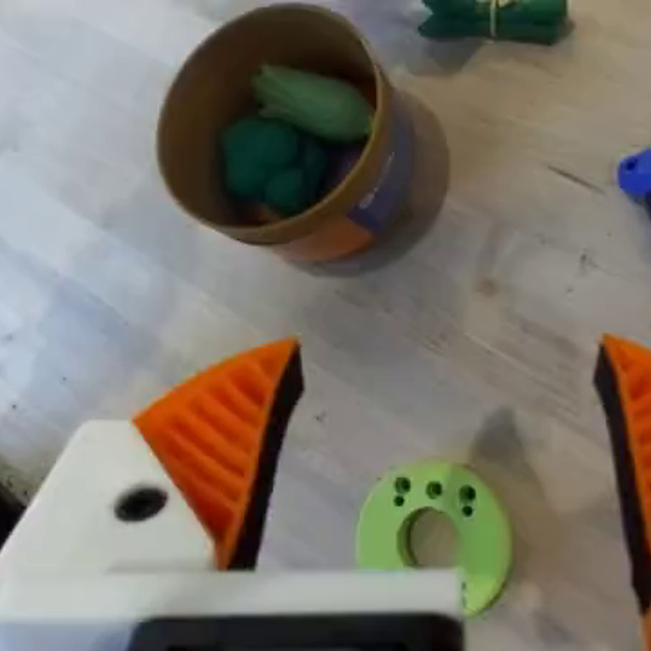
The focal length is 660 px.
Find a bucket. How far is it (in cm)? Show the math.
Position in the image: (286, 35)
Opposite edges: (172, 86), (411, 169)
Size in pixels = sqrt((411 - 172)**2 + (169 - 86)**2) = 253 px
Actual size ~ 14.8 cm
Distance = focal length * actual size / size in pixels = 660 * 14.8 / 253 = 38.6 cm
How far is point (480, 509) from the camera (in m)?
0.363
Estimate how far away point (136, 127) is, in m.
0.514
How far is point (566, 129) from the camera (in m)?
0.411
